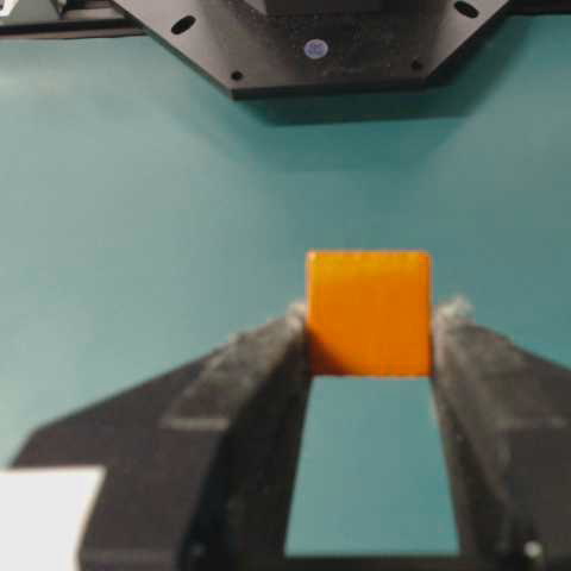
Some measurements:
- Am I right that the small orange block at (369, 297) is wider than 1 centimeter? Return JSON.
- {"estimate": true}
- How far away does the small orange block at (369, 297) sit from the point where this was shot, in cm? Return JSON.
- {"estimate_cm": 14.5}
